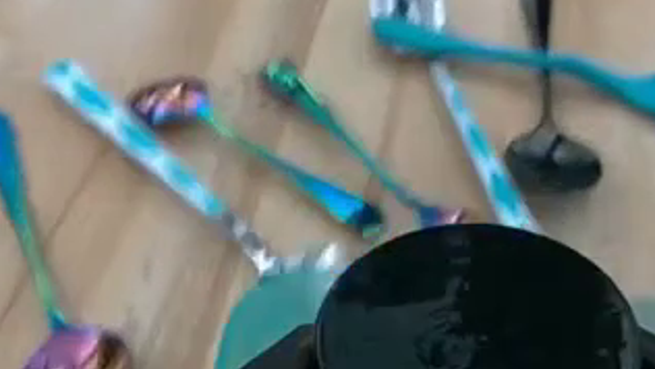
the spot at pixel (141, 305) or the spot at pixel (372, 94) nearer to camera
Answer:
The spot at pixel (141, 305) is closest.
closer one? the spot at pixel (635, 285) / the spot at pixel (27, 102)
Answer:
The spot at pixel (635, 285) is in front.
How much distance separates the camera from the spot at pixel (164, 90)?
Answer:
305 mm from the camera.
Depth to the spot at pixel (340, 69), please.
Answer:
The camera is 325 mm from the spot at pixel (340, 69).
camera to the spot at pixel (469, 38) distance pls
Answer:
Around 339 mm.
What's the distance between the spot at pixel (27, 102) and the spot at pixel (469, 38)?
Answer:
approx 208 mm
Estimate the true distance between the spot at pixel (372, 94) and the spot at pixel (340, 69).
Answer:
23 mm
